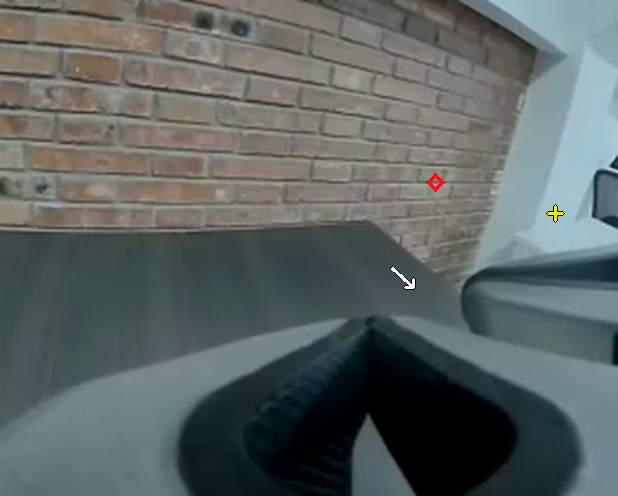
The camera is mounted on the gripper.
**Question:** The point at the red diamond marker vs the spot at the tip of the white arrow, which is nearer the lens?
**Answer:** Looking at the point at the red diamond marker and the spot at the tip of the white arrow, the camera sits closer to the spot at the tip of the white arrow.

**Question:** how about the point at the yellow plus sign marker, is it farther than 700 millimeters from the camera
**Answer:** Yes

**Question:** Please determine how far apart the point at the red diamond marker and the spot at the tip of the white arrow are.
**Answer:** The segment joining the point at the red diamond marker and the spot at the tip of the white arrow has a length of 509 millimeters.

